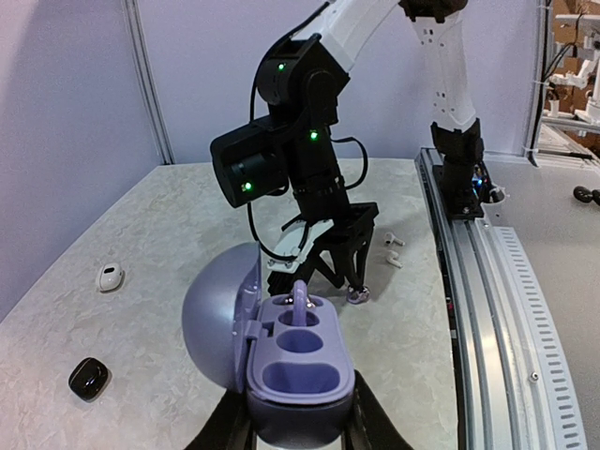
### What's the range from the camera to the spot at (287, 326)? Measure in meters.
About 0.089 meters.

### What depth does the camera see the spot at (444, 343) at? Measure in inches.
12.2 inches.

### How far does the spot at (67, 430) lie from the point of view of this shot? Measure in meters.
About 0.243 meters.

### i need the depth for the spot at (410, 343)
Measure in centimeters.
It's roughly 32.0 centimeters from the lens.

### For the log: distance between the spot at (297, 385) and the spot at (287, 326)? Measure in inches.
The distance is about 0.8 inches.

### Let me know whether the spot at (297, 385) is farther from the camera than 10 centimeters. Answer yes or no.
no

